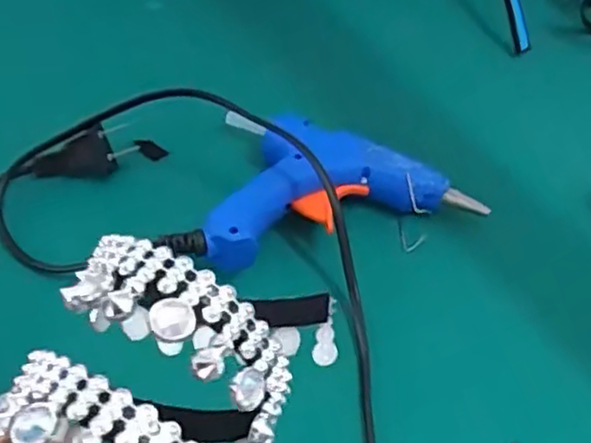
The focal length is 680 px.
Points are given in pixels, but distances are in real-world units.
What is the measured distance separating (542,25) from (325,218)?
244 mm

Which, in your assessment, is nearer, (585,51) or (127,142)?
(127,142)

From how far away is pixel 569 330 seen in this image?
1.131 feet

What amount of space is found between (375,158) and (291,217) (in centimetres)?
5.6

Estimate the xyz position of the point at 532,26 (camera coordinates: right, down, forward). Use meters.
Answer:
(0.162, -0.133, 0.469)

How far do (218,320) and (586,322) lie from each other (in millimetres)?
257

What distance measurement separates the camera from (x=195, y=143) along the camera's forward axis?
14.82 inches

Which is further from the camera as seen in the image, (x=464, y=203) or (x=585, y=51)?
(x=585, y=51)

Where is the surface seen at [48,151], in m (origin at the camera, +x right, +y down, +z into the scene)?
(-0.127, -0.035, 0.358)

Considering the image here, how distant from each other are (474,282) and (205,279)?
0.751 feet

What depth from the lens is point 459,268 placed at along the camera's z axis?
0.355 metres

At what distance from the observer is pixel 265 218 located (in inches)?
13.41

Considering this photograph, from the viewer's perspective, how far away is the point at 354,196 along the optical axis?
358 millimetres

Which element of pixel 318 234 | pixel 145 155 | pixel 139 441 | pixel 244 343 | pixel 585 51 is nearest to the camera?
pixel 139 441

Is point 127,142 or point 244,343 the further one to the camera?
point 127,142

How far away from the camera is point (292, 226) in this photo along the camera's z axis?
0.342 meters

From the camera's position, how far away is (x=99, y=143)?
14.37 inches

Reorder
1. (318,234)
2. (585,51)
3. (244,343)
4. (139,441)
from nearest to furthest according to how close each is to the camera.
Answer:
1. (139,441)
2. (244,343)
3. (318,234)
4. (585,51)

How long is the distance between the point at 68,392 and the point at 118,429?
15 millimetres

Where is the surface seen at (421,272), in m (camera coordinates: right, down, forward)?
(0.066, 0.027, 0.351)

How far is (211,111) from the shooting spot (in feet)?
1.174

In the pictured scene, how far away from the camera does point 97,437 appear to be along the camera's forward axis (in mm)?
133

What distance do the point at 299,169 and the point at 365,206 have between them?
4.0cm
